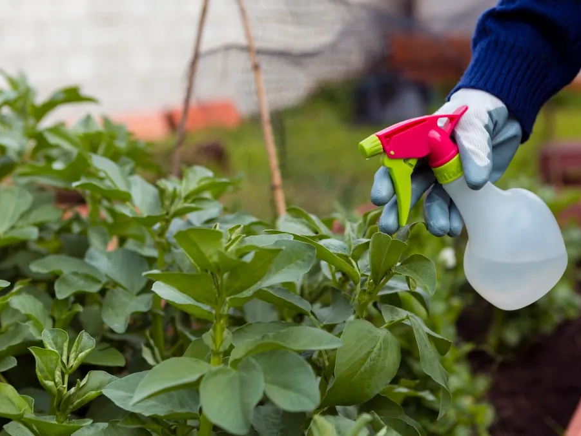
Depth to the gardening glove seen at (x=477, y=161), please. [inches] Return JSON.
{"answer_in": 39.4}
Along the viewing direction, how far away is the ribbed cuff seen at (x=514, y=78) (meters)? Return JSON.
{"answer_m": 1.100}
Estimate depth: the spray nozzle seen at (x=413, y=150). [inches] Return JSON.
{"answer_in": 39.0}
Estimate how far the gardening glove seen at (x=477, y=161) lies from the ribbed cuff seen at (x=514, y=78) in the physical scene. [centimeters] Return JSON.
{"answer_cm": 14.1}
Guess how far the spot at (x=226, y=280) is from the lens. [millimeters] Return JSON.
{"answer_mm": 829}
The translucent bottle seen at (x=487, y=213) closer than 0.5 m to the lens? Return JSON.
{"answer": false}
